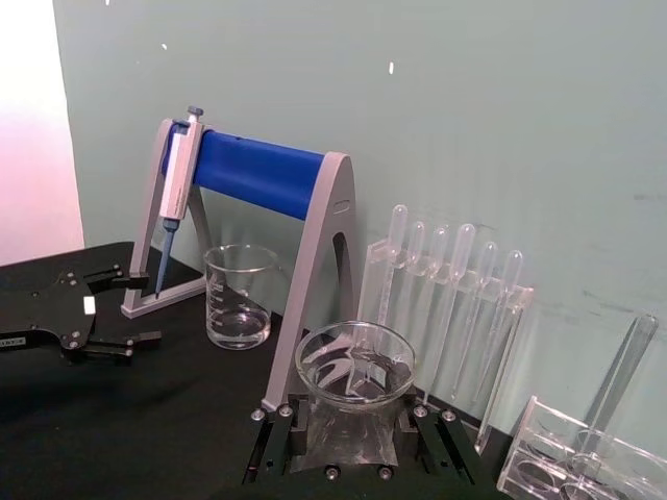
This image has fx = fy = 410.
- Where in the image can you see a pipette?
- 177,193
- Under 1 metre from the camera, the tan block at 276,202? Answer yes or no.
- Tan block not visible.
